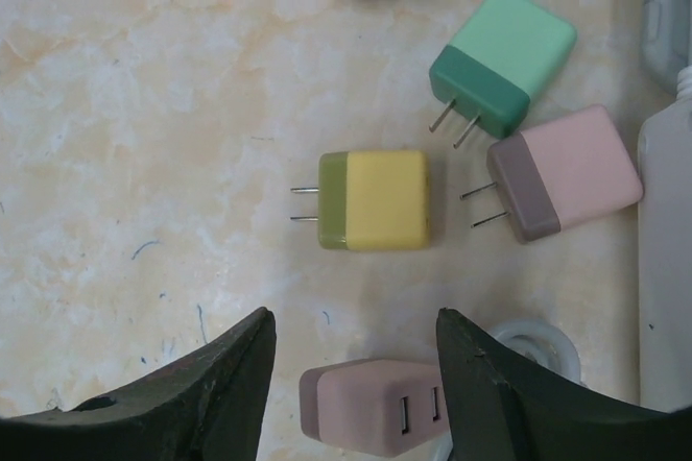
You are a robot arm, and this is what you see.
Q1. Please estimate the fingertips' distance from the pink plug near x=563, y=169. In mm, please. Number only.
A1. 92

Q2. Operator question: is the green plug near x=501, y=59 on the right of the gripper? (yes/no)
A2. yes

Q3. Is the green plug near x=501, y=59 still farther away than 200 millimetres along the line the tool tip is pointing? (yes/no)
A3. no

